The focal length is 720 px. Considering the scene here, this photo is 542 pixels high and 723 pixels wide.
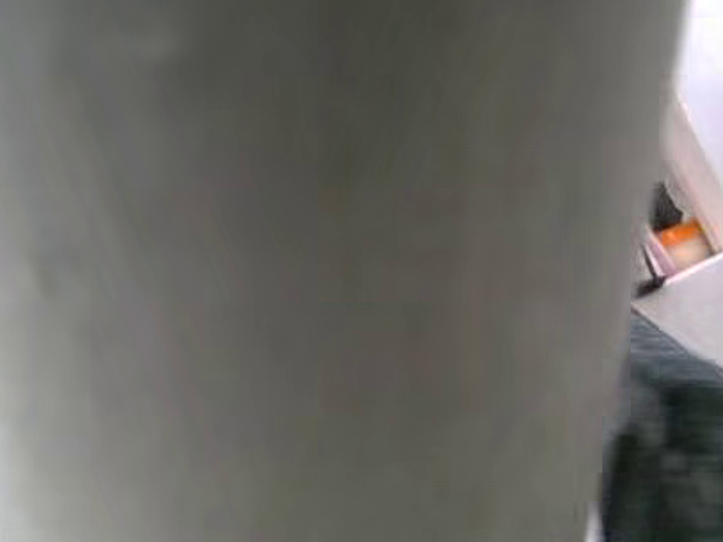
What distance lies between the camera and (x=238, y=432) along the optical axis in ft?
0.166

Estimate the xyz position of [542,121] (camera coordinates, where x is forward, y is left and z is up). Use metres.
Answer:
(0.047, -0.012, 0.010)

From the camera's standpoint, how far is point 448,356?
0.166 feet

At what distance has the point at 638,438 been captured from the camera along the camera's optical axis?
65mm

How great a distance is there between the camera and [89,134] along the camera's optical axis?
4.5 centimetres

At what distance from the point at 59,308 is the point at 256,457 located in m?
0.017

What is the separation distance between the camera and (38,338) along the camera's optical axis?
0.051 meters

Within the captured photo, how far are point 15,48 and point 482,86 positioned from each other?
30mm

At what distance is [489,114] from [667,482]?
0.120ft

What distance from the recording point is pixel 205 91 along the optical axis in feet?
0.147

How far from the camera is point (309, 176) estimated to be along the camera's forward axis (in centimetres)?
4.5

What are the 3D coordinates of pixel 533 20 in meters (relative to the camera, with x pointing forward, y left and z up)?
(0.045, -0.010, 0.015)

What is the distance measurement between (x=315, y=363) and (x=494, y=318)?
0.013 metres

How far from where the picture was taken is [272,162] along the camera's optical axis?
4.5 cm

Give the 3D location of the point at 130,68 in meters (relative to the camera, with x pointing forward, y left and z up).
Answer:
(0.044, 0.014, 0.013)

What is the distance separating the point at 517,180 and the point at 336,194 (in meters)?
0.012

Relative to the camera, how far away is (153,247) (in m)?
0.047
